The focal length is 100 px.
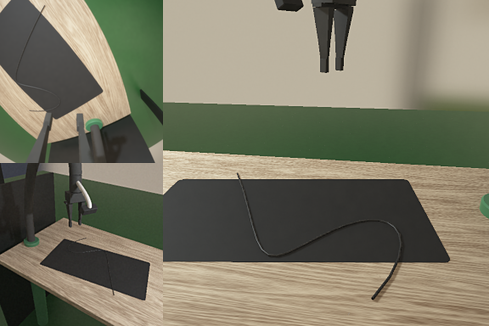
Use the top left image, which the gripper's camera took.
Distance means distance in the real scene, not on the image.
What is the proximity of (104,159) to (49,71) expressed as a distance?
0.387 m

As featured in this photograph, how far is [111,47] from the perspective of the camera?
1.138 m

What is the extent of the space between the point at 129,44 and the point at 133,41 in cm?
8.0

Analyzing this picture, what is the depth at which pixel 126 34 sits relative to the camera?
3.536 ft

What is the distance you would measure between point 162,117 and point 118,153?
954 millimetres

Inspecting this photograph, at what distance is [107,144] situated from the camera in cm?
49.0

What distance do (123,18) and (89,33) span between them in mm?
1027

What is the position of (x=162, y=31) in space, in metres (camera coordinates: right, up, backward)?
(1.250, 0.734, -1.060)

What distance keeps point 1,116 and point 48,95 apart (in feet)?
6.353

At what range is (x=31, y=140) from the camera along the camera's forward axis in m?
1.873

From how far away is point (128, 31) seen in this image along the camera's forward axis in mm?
1059

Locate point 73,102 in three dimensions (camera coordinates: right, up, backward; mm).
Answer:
(-32, -88, -422)

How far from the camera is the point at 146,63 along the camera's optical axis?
4.159 ft

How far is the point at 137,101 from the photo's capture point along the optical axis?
1560mm

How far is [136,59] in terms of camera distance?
1226 millimetres

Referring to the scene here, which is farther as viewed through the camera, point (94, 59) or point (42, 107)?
point (42, 107)

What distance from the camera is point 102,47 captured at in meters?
0.334

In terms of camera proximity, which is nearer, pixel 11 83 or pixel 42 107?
pixel 11 83

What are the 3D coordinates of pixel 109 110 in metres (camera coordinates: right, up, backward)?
(0.136, -0.136, -0.461)

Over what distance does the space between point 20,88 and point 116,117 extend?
48.4cm
